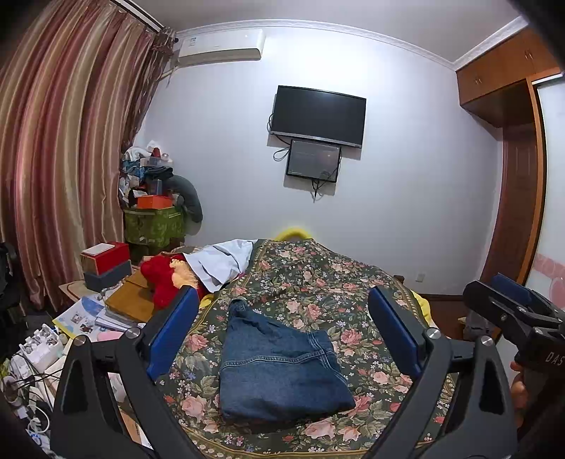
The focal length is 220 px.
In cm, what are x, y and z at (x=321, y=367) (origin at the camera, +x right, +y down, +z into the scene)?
(7.1, 26.2, 34.2)

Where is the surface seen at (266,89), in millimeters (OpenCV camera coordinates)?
(-148, -1196, 1613)

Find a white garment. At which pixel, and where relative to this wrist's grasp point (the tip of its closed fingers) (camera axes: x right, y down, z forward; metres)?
(222, 261), offset (-0.250, 0.108, 0.738)

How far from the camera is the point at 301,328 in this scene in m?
0.599

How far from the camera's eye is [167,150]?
5.838 ft

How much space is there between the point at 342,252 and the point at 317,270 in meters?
0.956

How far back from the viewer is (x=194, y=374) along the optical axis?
1.110 ft

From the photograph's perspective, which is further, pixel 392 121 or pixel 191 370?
pixel 392 121

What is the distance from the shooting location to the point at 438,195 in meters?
1.642

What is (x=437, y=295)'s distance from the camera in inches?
72.36

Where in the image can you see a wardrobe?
(516, 177)

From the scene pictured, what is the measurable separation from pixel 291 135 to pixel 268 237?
881 millimetres

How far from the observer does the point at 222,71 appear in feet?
5.276

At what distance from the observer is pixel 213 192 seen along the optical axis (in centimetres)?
183.4

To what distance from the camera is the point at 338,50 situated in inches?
57.44

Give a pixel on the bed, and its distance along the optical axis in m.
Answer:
(197, 376), 0.337 m

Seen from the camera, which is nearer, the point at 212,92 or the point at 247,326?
the point at 247,326

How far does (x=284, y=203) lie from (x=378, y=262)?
1.005 metres

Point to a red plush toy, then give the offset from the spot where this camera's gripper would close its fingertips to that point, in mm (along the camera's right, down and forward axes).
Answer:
(162,279), offset (-404, 140, 503)

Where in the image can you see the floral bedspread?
(335, 282)

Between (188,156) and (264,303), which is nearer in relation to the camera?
(264,303)

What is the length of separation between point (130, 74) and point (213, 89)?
34.31 inches
